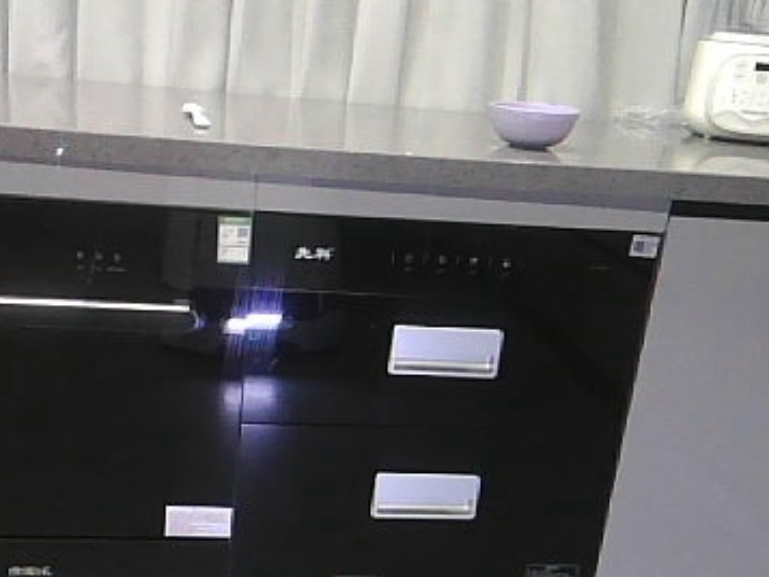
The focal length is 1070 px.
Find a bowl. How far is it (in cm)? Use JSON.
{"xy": [524, 123], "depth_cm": 151.0}
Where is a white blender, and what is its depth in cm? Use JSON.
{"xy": [754, 59], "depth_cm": 178.9}
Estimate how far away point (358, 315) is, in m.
1.495
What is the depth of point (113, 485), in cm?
154.2
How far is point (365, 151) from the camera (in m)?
1.409
